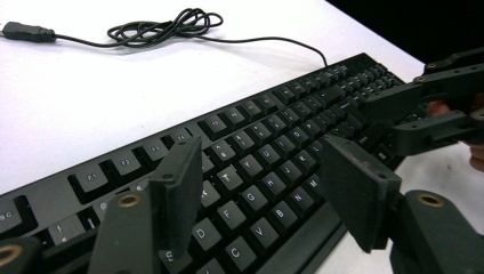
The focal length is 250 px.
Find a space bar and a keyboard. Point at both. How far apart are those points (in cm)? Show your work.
Space bar: at (295, 254), depth: about 14.1 cm
Keyboard: at (269, 230), depth: about 14.3 cm
Gap in the image plane: about 1.9 cm
Depth gap = 14.3 - 14.1 = 0.2 cm
Distance = sqrt(gap in the image plane^2 + depth gap^2) = sqrt(1.9^2 + 0.2^2) = 1.9 cm
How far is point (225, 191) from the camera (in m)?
0.151
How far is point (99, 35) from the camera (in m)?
0.243
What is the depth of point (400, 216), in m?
0.065
